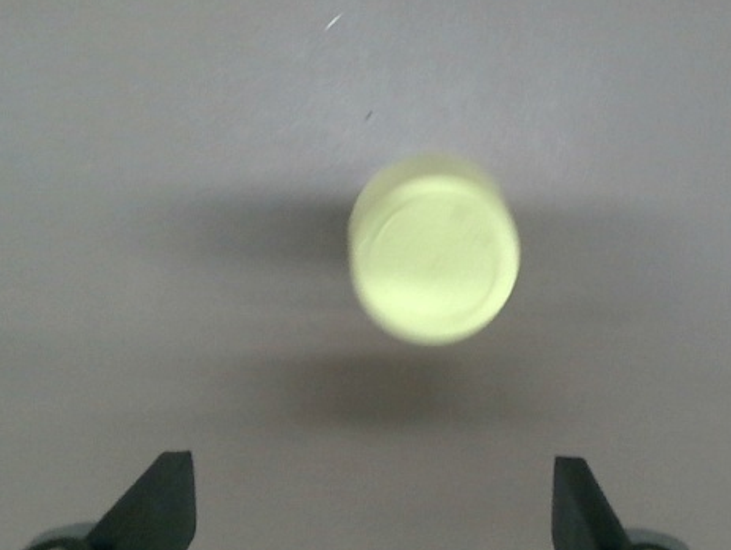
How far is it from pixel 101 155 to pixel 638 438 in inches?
11.36

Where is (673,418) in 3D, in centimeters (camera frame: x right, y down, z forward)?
(15.1, 7.0, 28.9)

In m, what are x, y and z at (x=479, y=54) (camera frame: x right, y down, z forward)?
(0.051, -0.099, 0.268)

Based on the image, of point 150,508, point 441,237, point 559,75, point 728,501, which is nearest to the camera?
point 150,508

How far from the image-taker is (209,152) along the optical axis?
28.5 cm

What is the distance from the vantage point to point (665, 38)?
260 millimetres

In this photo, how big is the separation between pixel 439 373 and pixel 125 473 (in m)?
0.162

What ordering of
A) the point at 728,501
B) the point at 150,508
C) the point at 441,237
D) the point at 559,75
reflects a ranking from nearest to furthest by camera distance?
the point at 150,508 < the point at 441,237 < the point at 559,75 < the point at 728,501

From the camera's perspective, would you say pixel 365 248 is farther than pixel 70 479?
No

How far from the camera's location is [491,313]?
208 mm

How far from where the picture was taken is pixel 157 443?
0.311 meters

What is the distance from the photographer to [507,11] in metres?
0.263

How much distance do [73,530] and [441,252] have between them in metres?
0.241

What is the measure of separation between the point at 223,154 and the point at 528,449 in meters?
0.202

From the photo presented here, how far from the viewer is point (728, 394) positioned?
0.935ft

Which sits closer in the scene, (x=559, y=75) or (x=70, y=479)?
(x=559, y=75)

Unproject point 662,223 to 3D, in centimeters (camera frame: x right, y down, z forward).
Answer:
(13.9, -2.4, 27.4)

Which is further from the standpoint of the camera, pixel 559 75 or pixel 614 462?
pixel 614 462

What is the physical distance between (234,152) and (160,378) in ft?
0.375

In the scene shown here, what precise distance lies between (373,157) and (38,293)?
171 millimetres

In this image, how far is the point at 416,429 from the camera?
0.984ft

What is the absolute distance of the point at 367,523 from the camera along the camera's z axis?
0.310 meters

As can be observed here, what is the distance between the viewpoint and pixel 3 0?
0.919 feet
